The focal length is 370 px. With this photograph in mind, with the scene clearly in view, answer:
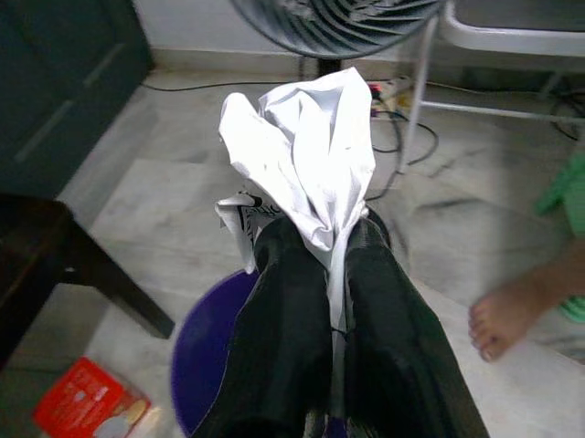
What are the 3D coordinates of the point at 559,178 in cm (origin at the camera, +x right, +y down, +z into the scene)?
(62.1, -9.0, 84.7)

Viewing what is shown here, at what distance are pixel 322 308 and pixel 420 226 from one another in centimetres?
89.6

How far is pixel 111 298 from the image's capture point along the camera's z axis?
637mm

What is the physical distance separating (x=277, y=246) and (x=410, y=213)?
901mm

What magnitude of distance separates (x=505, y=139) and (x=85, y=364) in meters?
1.158

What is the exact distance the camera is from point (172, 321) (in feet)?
2.604

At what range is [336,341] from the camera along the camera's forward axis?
0.217 ft

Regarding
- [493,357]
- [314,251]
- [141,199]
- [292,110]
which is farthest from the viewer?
[141,199]

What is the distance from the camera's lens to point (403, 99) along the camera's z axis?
1155mm

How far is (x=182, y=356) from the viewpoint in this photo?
488mm

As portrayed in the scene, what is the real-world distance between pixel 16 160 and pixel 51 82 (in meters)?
0.228

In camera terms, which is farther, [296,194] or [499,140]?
[499,140]

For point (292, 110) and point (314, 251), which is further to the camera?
point (292, 110)

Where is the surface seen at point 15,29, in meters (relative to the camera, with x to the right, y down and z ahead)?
(-0.648, -0.438, 0.854)

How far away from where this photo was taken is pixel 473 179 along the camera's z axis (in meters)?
0.969

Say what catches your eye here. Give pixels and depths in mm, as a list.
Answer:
- crumpled white paper (307, 146): 88 mm

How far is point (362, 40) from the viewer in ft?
1.262

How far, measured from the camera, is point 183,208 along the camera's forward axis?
977 mm
